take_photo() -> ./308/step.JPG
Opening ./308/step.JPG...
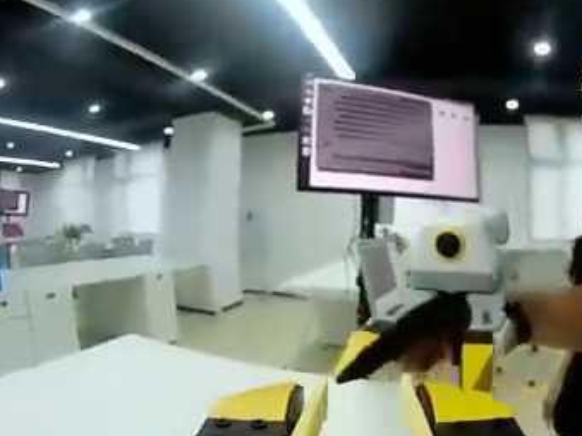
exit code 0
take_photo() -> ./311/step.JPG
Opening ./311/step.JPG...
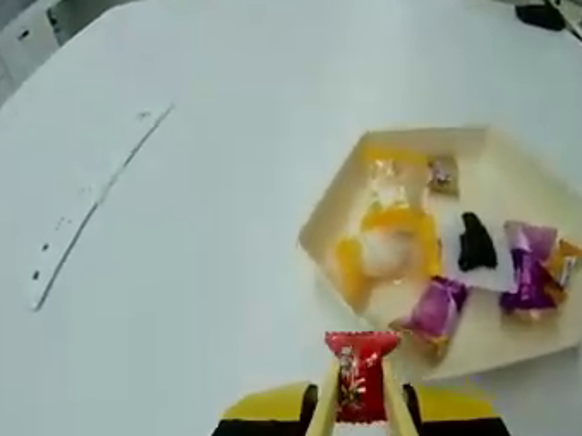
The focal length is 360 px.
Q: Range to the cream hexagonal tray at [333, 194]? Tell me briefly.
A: The depth is 0.26 meters.
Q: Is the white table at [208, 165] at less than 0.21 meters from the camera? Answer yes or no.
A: No
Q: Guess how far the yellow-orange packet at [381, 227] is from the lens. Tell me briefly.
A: Maybe 0.25 meters.
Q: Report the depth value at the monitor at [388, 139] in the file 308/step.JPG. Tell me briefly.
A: That's 1.03 meters.
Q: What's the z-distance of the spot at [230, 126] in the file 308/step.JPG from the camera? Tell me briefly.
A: It's about 4.82 meters away.
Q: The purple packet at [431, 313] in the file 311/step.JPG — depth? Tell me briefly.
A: It's 0.20 meters away.
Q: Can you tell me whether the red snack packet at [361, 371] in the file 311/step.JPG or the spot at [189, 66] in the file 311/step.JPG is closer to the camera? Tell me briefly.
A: The red snack packet at [361, 371] in the file 311/step.JPG, it seems.
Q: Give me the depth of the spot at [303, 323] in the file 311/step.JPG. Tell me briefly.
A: The camera is 0.24 meters from the spot at [303, 323] in the file 311/step.JPG.
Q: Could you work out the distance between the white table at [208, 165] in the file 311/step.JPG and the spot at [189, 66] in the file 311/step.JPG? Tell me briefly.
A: Just about 0.23 meters.
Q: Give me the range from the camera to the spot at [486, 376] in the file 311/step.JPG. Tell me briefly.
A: 0.19 meters or so.
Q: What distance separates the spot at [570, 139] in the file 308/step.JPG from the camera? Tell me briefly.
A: The spot at [570, 139] in the file 308/step.JPG sits about 3.70 meters away.
